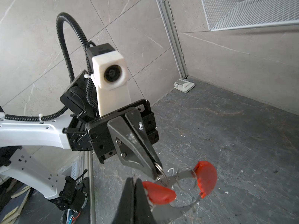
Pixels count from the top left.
Estimate depth: pixel (x=82, y=208). Tell me briefly. Answer: Pixel (x=82, y=208) has a depth from the camera of 47.6cm.
Estimate depth: pixel (x=146, y=54). Tell me briefly. Answer: Pixel (x=146, y=54) has a depth from the camera of 68.2cm.
Estimate depth: pixel (x=260, y=43). Tell me briefly. Answer: Pixel (x=260, y=43) has a depth from the camera of 40.4cm.
Estimate depth: pixel (x=57, y=54). Tell me briefly. Answer: Pixel (x=57, y=54) has a depth from the camera of 50.8cm.
Estimate depth: pixel (x=86, y=79). Tell me briefly. Answer: Pixel (x=86, y=79) has a depth from the camera of 20.4cm.
Estimate depth: pixel (x=258, y=10). Tell me briefly. Answer: Pixel (x=258, y=10) has a depth from the camera of 29.7cm.
